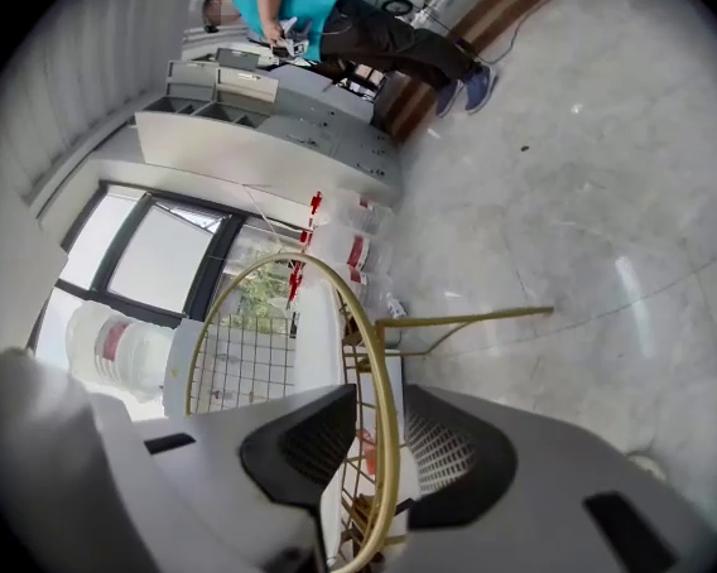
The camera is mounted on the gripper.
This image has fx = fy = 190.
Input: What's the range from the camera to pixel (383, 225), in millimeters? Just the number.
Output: 1089
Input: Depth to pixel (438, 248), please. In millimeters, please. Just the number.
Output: 709
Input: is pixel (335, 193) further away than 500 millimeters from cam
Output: yes
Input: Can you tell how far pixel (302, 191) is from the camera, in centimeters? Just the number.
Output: 112.4
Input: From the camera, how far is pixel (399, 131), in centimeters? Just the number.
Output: 120.7
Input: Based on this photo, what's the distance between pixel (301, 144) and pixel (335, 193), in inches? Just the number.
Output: 12.7
